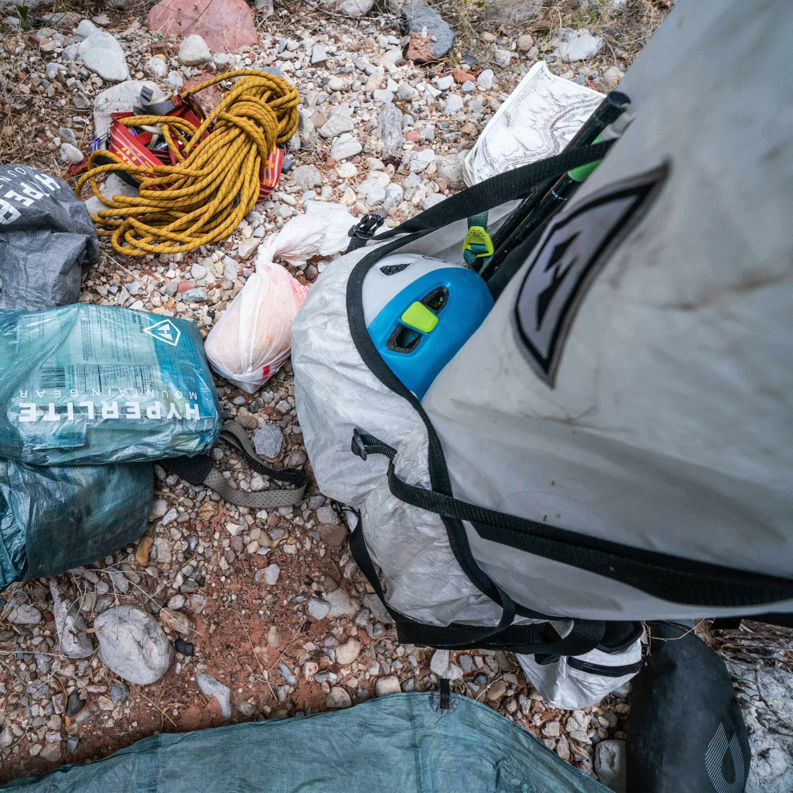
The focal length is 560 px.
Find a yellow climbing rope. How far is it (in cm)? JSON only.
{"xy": [198, 169], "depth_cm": 109.6}
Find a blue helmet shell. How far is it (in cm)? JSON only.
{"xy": [412, 322], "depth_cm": 77.1}
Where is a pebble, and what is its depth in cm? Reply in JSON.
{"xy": [133, 645], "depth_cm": 89.6}
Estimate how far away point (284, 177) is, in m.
1.240
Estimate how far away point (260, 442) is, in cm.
103.5
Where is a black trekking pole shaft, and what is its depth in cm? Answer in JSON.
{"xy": [553, 188], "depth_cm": 70.5}
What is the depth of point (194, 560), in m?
0.978
